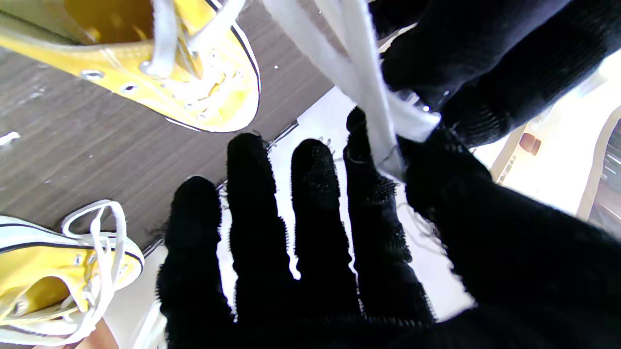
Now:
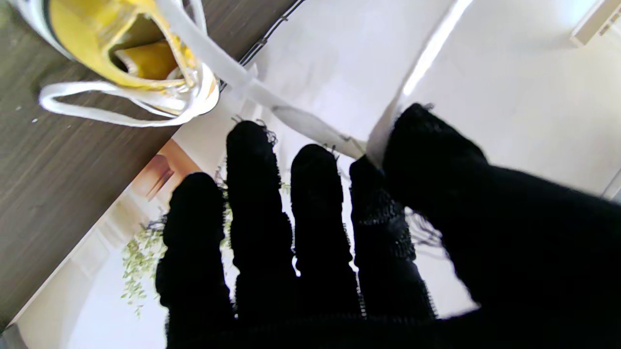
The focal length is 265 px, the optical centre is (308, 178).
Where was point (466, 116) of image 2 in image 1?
hidden
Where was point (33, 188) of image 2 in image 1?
out of view
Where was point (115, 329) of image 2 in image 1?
out of view
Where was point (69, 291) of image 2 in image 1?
out of view
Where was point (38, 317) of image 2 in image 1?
out of view
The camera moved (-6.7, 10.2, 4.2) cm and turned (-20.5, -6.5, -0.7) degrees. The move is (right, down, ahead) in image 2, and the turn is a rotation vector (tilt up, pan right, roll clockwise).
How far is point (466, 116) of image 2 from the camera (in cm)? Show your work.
In image 1: hidden, so can't triangulate
Estimated depth ≈ 41.1 cm
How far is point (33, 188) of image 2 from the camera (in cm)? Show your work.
In image 1: out of view, so can't triangulate
Estimated depth ≈ 27.8 cm
